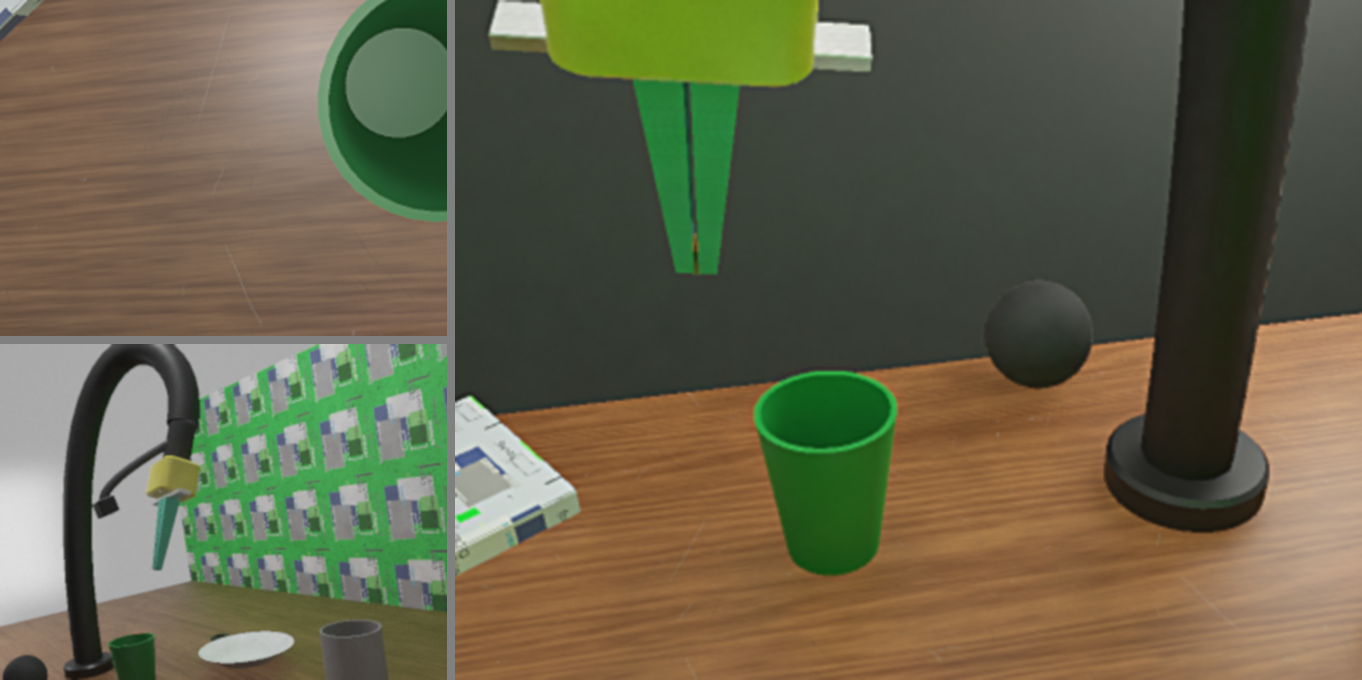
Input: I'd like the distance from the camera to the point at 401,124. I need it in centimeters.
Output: 26.3
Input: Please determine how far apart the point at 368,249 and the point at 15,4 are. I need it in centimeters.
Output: 17.7
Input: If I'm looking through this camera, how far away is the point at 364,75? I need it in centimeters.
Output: 26.1
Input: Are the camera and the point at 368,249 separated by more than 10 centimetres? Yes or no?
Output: Yes.
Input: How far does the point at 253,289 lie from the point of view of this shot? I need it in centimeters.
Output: 28.7
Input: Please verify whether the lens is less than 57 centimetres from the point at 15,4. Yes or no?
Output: Yes.
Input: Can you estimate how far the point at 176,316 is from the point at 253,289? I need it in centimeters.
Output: 3.8
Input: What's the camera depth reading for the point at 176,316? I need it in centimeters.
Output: 29.4
